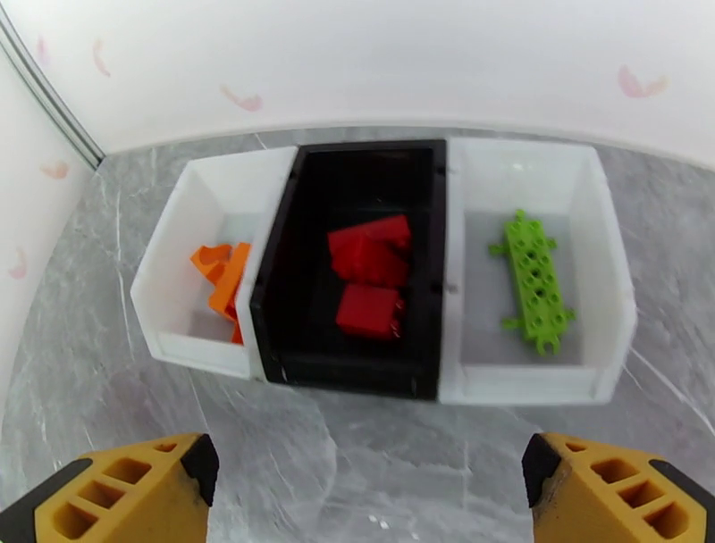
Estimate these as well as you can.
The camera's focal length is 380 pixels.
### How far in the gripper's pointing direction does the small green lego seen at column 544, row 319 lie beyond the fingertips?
5.6 in

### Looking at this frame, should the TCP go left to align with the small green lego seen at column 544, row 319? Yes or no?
No

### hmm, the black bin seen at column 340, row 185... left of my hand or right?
Left

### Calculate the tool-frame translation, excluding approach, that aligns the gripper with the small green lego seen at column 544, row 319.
Right 4.9 in, then down 2.2 in

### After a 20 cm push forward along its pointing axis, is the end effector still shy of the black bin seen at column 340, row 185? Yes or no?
Yes

